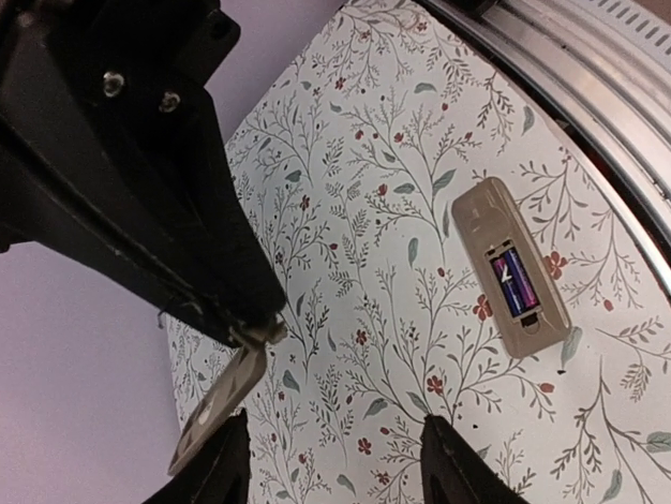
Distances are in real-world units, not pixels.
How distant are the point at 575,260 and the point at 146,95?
0.258 m

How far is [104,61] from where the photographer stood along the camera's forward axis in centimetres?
6.3

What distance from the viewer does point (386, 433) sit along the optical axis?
11.62 inches

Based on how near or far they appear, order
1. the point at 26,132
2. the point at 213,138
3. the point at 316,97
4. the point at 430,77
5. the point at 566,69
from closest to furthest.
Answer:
the point at 26,132 < the point at 213,138 < the point at 566,69 < the point at 430,77 < the point at 316,97

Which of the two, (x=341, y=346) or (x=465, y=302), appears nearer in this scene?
(x=465, y=302)

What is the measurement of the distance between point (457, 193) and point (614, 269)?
0.471ft

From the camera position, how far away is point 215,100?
611 millimetres

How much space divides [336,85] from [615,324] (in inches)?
16.02

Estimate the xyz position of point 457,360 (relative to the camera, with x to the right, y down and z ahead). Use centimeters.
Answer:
(9.5, 8.5, 26.6)

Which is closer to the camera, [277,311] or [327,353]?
[277,311]

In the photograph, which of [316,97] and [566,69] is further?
[316,97]

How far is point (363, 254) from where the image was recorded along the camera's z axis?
35.5cm

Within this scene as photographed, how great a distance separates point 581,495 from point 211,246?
10.82 inches

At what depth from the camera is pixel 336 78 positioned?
44.3 cm

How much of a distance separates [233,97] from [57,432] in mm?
669

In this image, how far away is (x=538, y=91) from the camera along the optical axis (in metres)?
0.254

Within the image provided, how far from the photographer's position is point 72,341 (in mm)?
541

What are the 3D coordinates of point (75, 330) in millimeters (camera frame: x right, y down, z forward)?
(-487, 149, 556)

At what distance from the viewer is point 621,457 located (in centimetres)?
16.2

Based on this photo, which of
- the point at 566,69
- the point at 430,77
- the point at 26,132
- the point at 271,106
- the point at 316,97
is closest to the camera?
the point at 26,132

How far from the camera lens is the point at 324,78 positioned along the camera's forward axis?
18.24 inches

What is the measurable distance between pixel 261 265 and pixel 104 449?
2.086 feet

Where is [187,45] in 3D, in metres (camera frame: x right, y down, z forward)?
(-0.044, -0.060, 0.090)
